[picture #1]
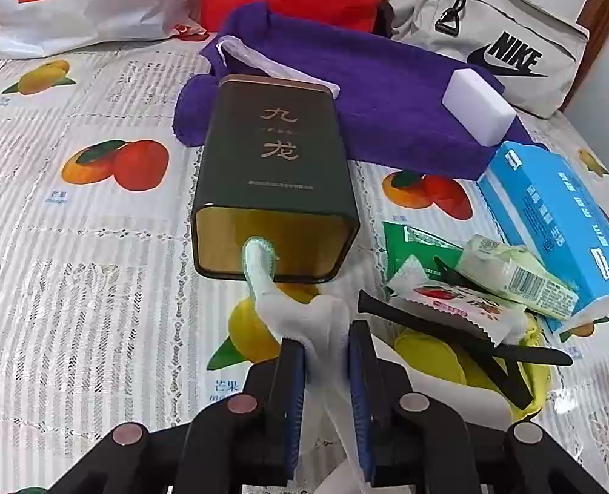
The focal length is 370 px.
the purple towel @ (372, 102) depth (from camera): 36 cm
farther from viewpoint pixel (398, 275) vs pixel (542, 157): pixel (542, 157)
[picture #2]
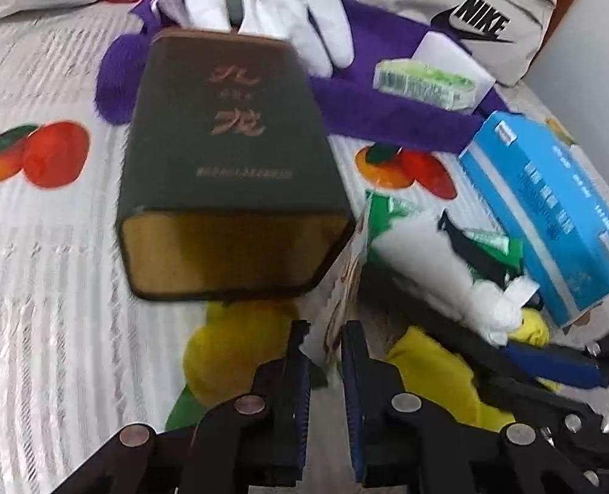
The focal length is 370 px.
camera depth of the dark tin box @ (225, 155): 12 cm
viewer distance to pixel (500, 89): 45 cm
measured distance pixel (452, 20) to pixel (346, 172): 32 cm
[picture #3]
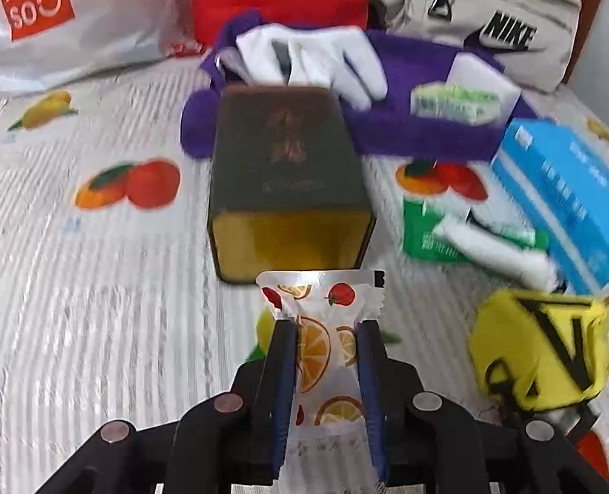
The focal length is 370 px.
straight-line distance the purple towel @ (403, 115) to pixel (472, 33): 26 cm
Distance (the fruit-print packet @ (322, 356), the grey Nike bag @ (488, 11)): 49 cm
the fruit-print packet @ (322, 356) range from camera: 12 cm
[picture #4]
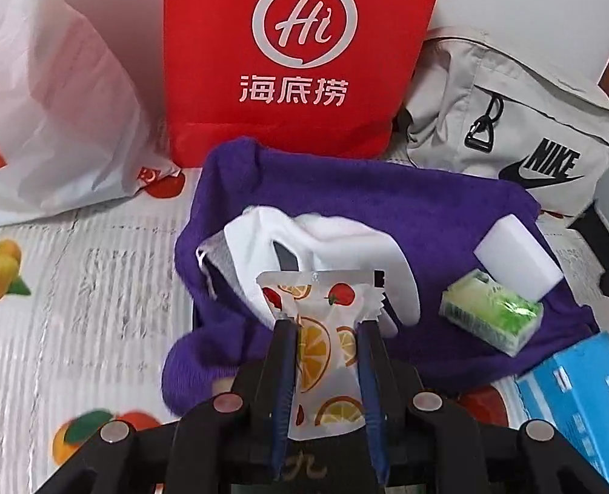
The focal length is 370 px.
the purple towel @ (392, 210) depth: 36 cm
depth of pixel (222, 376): 18 cm
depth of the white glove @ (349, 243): 23 cm
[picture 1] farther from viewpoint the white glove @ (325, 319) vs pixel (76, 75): pixel (76, 75)
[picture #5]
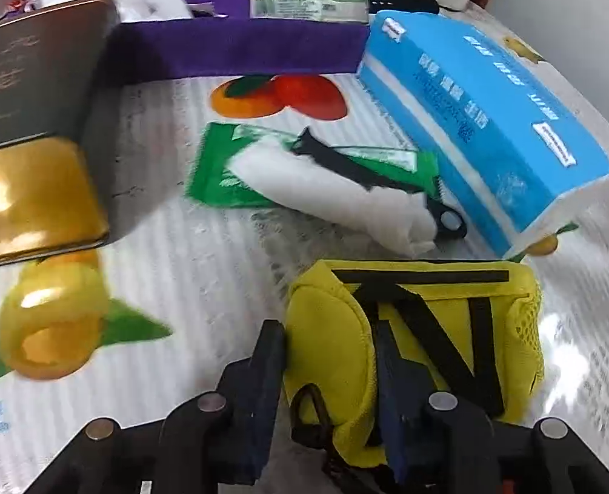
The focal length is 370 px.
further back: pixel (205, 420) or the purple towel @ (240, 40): the purple towel @ (240, 40)
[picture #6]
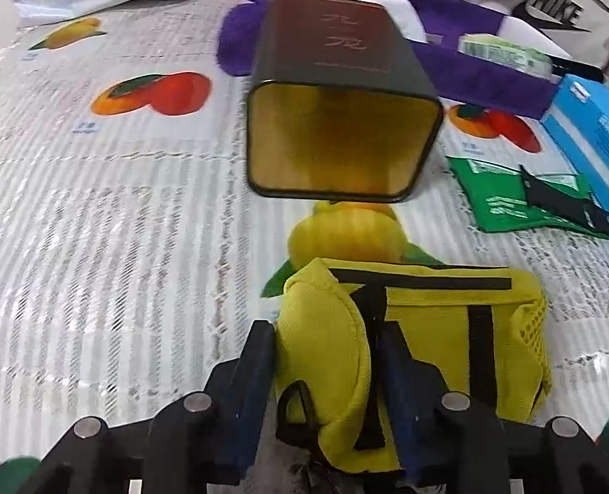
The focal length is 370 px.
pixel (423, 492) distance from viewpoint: 10 cm
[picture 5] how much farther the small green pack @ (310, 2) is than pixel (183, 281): 6 cm
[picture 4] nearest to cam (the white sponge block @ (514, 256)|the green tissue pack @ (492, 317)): the green tissue pack
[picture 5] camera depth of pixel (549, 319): 16 cm
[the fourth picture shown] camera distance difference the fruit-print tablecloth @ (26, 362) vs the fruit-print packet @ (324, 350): 8 cm
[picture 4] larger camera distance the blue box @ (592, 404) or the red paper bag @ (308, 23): the red paper bag
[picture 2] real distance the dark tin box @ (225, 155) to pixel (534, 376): 17 cm
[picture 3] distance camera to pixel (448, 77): 37 cm
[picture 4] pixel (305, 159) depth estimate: 34 cm
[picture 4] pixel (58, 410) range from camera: 19 cm
